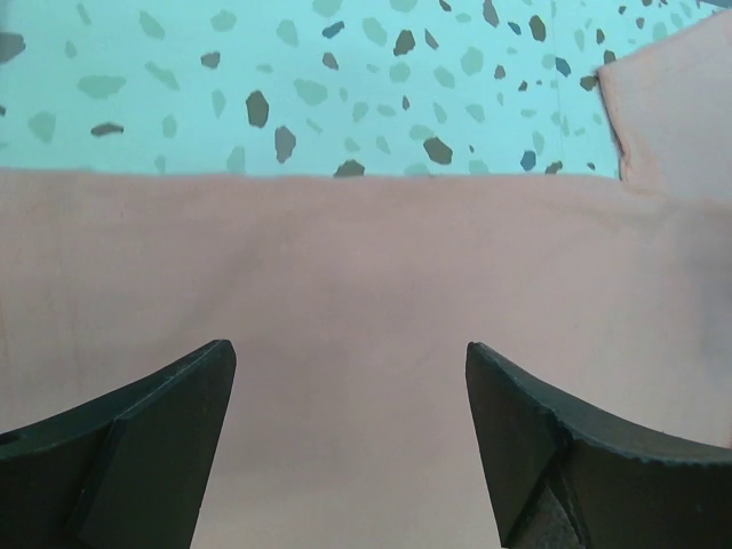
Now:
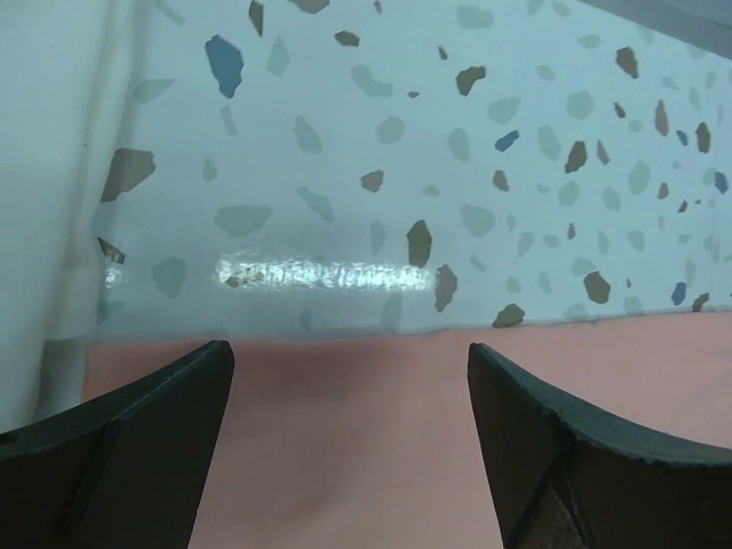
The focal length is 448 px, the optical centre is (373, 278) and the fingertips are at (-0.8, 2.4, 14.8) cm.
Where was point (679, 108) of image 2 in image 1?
[508, 3]
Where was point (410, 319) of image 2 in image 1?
[254, 167]
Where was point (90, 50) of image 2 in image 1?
out of view
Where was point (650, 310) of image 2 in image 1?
[497, 173]
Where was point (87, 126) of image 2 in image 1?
out of view
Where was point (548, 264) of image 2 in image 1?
[385, 129]
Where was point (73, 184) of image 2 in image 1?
out of view
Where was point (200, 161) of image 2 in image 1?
[62, 43]
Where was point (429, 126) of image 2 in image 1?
[258, 18]
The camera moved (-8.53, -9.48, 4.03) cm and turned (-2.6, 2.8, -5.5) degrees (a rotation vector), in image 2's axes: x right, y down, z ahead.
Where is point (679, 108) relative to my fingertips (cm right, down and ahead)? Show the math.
Match in image 1: (508, 3)
Lens distortion: small
With the camera's turn undone = (508, 3) rotated by (2.6, -2.8, 5.5) degrees = (515, -8)
Shift in x = 515 − 679 = -164 px
Pixels from centre = 515 − 373 = 142 px
Depth = (focal length × move right − pixels from centre × move ahead) ÷ shift = (448 × (-8.53) − 142 × 4.03) ÷ (-164) = (-3821.44 − 572.26) ÷ (-164) = -4393.7 ÷ (-164) = 26.8 cm
Right of the camera ≈ 18.6 cm
Down from the camera ≈ -10.3 cm
From the fingertips = (right, down, depth) − fingertips = (18.6, -10.3, 26.8) − (-0.8, 2.4, 14.8) = (19.4, -12.7, 12.0) cm
Would the fingertips close on that exact spot? no
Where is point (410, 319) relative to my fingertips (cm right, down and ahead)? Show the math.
Match in image 1: (254, 167)
Lens distortion: small
With the camera's turn undone = (254, 167) rotated by (2.6, -2.8, 5.5) degrees = (241, 131)
Shift in y = 131 − 319 = -188 px
Pixels from centre = 131 − 278 = -147 px
Depth = (focal length × move down − pixels from centre × move ahead) ÷ shift = (448 × (-9.48) − (-147) × 4.03) ÷ (-188) = (-4247.04 − (-592.41)) ÷ (-188) = -3654.63 ÷ (-188) = 19.4 cm
Right of the camera = (x − centre x) × depth ÷ focal length = (410 − 373) × 19.4 ÷ 448 = 1.6 cm
Down from the camera = (y − centre y) × depth ÷ focal length = (319 − 278) × 19.4 ÷ 448 = 1.8 cm
From the fingertips = (right, down, depth) − fingertips = (1.6, 1.8, 19.4) − (-0.8, 2.4, 14.8) = (2.4, -0.6, 4.6) cm
Would the fingertips close on that exact spot? no
